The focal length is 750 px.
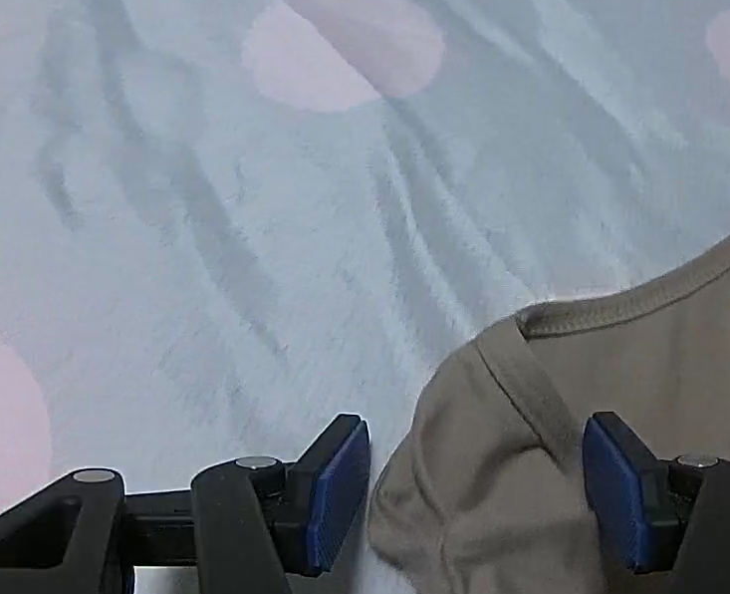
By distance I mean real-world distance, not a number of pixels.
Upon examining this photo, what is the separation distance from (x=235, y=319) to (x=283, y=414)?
0.028 m

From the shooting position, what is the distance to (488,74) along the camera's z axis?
0.238m

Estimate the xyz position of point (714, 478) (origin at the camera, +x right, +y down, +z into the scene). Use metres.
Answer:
(0.048, 0.026, 0.094)

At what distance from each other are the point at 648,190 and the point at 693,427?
0.264ft

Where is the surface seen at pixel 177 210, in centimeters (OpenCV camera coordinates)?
(-5.3, -2.3, 20.2)

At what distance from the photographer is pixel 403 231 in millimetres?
201

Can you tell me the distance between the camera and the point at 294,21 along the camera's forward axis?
0.249 m

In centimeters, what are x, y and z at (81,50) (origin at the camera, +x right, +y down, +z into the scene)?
(-10.3, -8.4, 23.9)

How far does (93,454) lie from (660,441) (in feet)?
0.442

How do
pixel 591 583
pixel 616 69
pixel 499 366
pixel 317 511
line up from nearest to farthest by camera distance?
pixel 317 511
pixel 591 583
pixel 499 366
pixel 616 69

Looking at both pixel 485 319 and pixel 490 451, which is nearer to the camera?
pixel 490 451

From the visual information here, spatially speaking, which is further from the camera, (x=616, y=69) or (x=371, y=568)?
(x=616, y=69)

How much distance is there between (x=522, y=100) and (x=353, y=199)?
0.070 metres

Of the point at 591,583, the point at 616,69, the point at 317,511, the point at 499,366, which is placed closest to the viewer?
the point at 317,511

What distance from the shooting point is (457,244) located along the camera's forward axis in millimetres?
199

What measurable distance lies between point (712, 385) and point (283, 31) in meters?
0.180

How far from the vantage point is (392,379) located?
0.580ft

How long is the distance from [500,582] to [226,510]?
76mm

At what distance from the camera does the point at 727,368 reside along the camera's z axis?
175 mm

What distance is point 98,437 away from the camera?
6.55 inches

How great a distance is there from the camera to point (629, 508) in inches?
4.12

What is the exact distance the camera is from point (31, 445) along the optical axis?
16.4cm

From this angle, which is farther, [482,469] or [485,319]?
[485,319]
